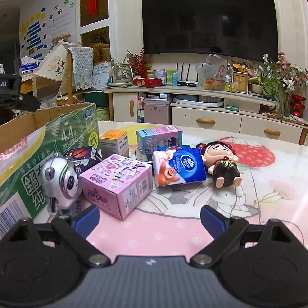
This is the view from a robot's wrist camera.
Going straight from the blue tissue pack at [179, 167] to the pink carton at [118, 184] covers 8.8 cm.
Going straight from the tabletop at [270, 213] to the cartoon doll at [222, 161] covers 10.0 cm.
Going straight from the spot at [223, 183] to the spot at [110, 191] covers 14.5 cm.
